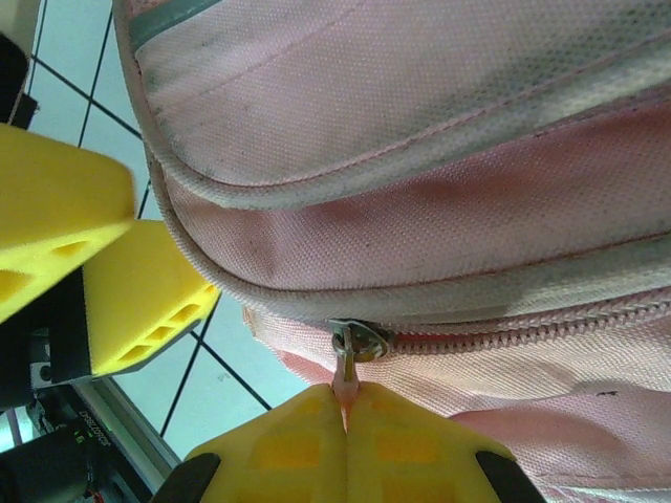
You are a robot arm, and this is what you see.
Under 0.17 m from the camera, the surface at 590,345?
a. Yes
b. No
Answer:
a
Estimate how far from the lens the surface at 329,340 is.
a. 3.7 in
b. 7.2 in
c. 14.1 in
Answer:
a
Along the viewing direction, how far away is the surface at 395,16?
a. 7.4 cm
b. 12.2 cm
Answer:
a
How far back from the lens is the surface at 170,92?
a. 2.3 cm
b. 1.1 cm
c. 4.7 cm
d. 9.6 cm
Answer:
d
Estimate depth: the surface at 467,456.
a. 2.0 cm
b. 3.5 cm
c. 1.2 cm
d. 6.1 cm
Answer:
d
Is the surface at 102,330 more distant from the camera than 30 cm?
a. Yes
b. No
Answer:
b
